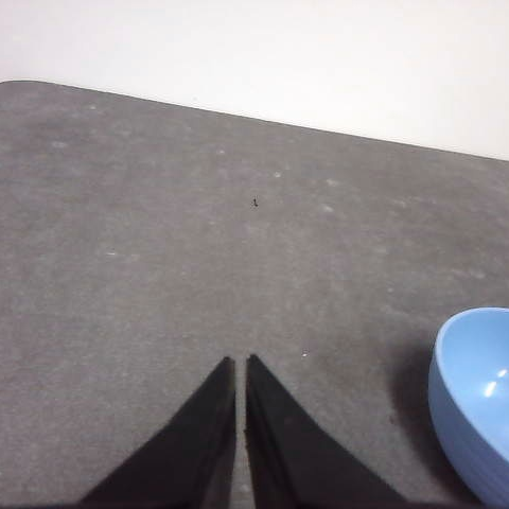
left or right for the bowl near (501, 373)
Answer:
right
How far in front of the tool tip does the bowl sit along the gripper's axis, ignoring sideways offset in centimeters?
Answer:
approx. 14.5 centimetres
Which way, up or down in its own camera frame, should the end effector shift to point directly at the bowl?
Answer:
down
